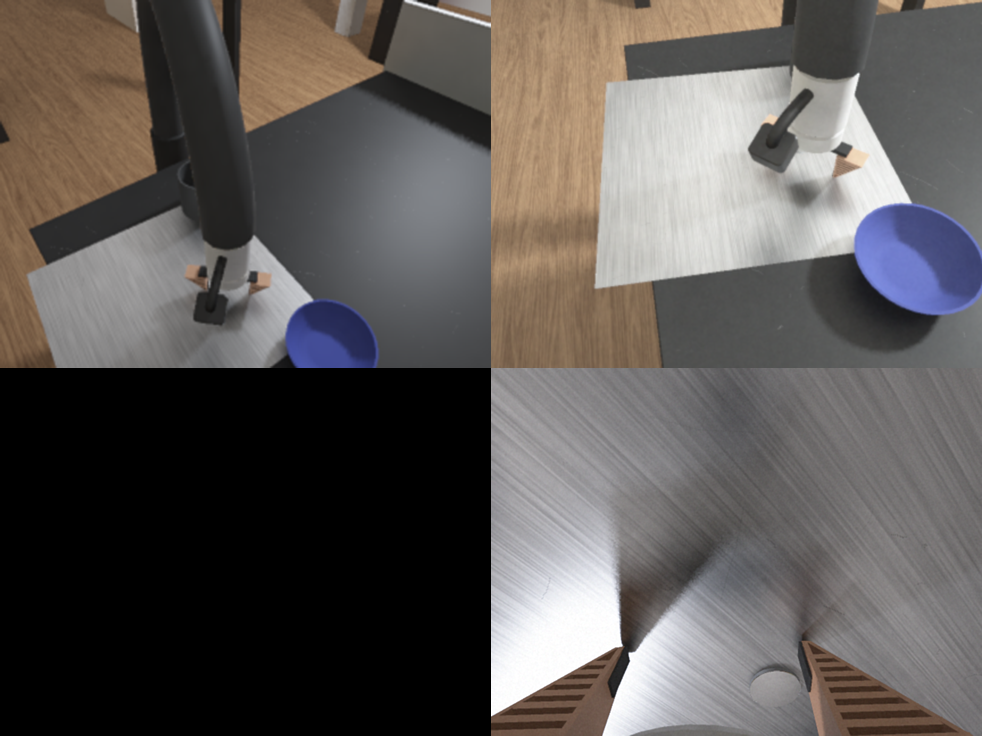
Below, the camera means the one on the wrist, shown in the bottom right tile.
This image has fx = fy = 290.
Q: In this picture, how far from the camera is the coin near x=775, y=687?
A: 123 millimeters
Q: How far does the camera sit from the spot at pixel x=715, y=625?
A: 111 millimeters
Q: Of the spot at pixel x=795, y=659 and the spot at pixel x=772, y=463, which lies nearer to the camera?
A: the spot at pixel x=772, y=463
Q: Tell me the distance from the viewpoint to the spot at pixel x=971, y=463.
A: 86 millimeters
Q: The spot at pixel x=715, y=625 to the coin near x=775, y=687, how far?
A: 40 millimeters
Q: Depth to the spot at pixel x=621, y=572, please.
A: 100 millimeters
Q: Need depth of the spot at pixel x=840, y=545 from the camera.
A: 97 millimeters
